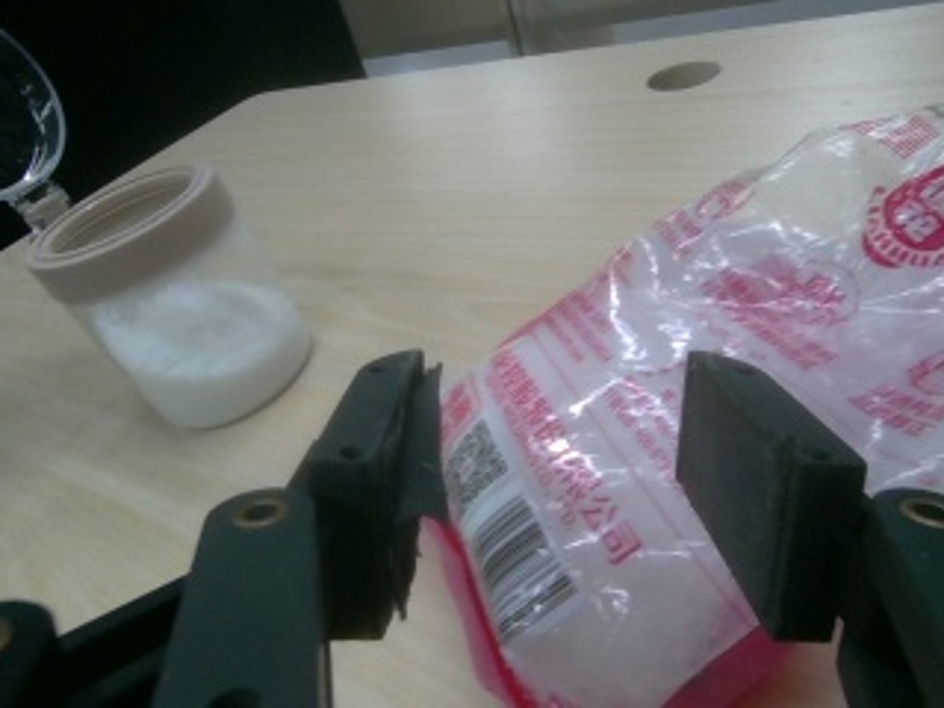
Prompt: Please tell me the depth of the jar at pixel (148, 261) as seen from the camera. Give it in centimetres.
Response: It's 23.7 cm away.

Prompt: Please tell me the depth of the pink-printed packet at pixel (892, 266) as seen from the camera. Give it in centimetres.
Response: It's 16.3 cm away.

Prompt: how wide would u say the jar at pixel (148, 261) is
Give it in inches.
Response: 2.9 in

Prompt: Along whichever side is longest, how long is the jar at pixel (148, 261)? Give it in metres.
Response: Approximately 0.115 m.

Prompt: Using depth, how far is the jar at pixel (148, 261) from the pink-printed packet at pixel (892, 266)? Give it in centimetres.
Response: Roughly 24.2 cm.

